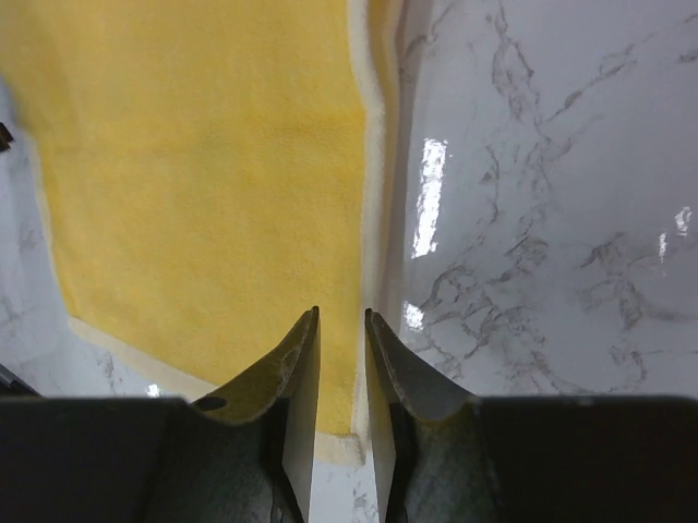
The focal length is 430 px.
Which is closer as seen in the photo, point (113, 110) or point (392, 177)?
point (392, 177)

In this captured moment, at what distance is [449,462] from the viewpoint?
0.037 m

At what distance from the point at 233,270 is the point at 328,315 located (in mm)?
54

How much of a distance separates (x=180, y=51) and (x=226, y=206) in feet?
0.226

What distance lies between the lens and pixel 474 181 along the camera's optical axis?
139 millimetres

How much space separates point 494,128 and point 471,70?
0.019 metres

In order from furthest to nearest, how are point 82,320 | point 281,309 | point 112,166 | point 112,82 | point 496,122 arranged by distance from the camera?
point 82,320 > point 112,166 > point 112,82 > point 281,309 > point 496,122

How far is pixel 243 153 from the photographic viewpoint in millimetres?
179

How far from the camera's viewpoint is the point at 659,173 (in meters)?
0.113

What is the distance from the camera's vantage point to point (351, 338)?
16.9 centimetres

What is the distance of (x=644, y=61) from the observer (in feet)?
0.359

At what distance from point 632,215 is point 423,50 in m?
0.081

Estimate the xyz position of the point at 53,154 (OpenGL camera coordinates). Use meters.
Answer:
(-0.182, 0.068, -0.262)

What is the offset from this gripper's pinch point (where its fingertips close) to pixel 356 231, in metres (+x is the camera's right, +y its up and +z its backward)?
(0.005, 0.032, -0.008)

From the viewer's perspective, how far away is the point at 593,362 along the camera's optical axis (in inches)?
5.20

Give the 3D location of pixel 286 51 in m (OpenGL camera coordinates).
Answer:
(-0.022, 0.077, -0.155)

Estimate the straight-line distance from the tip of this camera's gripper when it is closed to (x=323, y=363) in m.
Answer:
0.035

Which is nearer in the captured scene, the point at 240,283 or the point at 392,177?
the point at 392,177

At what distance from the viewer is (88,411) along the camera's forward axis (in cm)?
3.4

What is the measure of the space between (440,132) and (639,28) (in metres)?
0.058

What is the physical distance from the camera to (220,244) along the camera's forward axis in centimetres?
19.9

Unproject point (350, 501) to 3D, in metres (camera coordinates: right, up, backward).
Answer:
(0.002, -0.115, -0.204)

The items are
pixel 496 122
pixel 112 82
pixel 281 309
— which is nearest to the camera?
pixel 496 122

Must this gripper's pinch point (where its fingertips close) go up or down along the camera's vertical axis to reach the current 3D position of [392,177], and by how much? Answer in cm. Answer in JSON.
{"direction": "up", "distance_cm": 5.1}

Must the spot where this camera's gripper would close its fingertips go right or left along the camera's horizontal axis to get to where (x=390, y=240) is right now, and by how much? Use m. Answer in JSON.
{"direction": "right", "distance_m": 0.018}

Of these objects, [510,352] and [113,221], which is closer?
[510,352]

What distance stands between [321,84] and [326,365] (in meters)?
0.109
